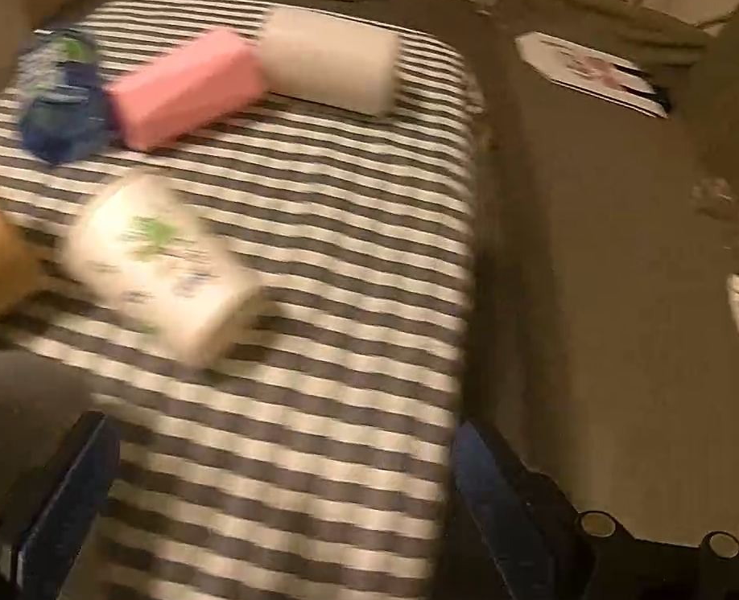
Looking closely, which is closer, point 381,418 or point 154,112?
point 381,418

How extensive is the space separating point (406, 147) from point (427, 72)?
0.12m

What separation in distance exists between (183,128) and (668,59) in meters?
1.19

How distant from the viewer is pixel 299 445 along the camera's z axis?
220 millimetres

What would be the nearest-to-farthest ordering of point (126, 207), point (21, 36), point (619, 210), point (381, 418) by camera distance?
point (126, 207), point (381, 418), point (619, 210), point (21, 36)

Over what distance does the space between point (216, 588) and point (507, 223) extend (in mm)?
683

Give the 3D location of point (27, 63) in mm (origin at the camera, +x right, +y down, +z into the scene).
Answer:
(-231, -167, 255)

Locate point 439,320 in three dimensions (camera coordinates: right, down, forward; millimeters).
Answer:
(39, 11, 273)

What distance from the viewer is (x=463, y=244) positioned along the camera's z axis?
309 mm

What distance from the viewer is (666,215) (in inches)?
28.43

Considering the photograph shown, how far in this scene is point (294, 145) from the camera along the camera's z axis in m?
0.33

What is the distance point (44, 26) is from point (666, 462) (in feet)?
6.65

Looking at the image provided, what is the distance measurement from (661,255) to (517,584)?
0.73m

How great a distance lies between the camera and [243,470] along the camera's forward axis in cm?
20.9

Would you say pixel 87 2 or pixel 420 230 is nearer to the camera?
pixel 420 230

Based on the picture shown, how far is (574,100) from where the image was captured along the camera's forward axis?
85.3cm

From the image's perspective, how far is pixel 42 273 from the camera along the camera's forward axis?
20.5cm

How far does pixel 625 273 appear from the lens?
2.058 feet

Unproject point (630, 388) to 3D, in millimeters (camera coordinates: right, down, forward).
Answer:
(318, 106, 532)

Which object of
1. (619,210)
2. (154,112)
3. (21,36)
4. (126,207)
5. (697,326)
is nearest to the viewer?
(126,207)

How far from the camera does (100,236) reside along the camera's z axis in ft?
0.64

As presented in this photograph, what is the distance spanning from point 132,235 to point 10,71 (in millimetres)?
1495

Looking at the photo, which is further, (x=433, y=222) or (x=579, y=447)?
(x=579, y=447)
